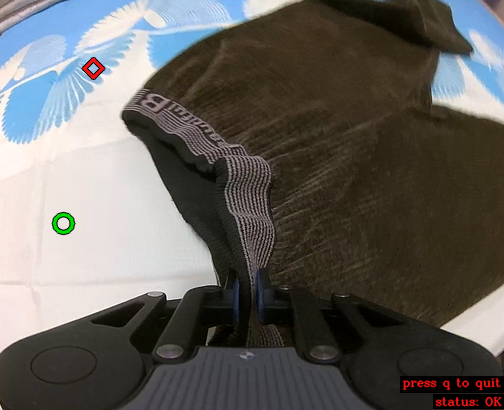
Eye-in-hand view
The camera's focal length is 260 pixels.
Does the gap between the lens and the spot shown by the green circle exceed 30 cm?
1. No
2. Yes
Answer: 1
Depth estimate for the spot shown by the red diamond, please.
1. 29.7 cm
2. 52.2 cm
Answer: 1
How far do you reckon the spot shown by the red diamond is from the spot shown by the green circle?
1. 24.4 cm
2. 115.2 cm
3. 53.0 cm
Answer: 1
